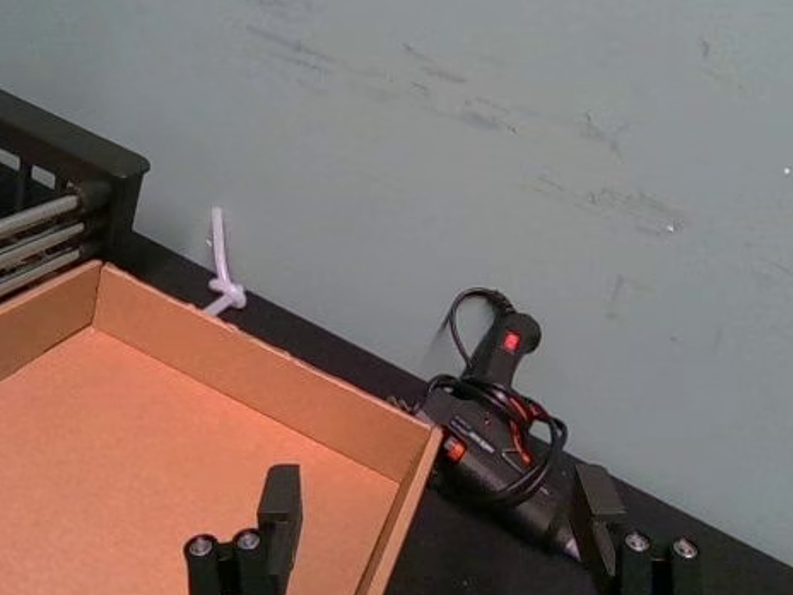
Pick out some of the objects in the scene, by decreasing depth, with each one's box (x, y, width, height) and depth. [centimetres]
1. white zip tie: [203, 207, 43, 109], 42.2 cm
2. black heat gun: [417, 287, 162, 274], 33.9 cm

